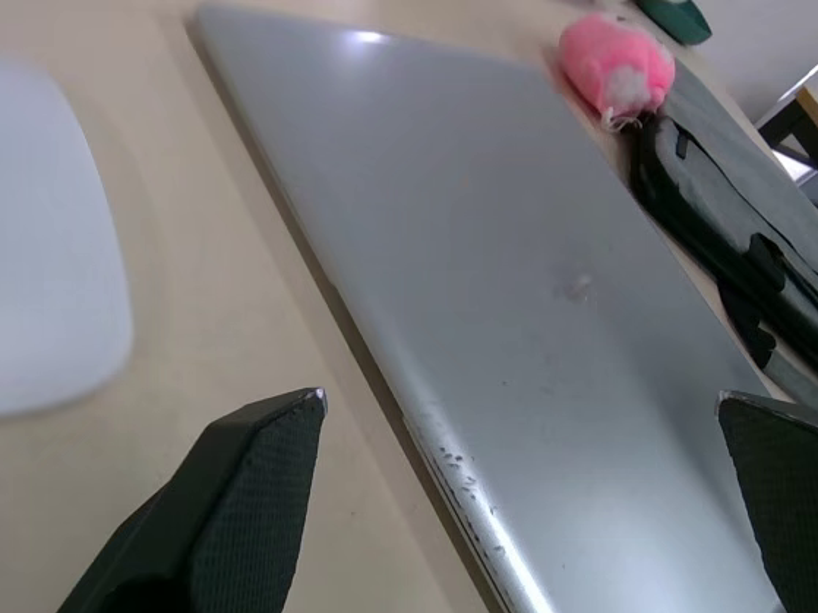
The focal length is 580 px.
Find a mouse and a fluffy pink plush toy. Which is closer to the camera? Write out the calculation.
Mouse: pixel (66, 321), depth ≈ 13.2 cm
Fluffy pink plush toy: pixel (612, 59), depth ≈ 39.8 cm
Depths: 13.2 < 39.8
Closer: mouse
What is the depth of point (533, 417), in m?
0.208
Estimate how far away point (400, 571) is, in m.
0.151
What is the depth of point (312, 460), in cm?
9.6
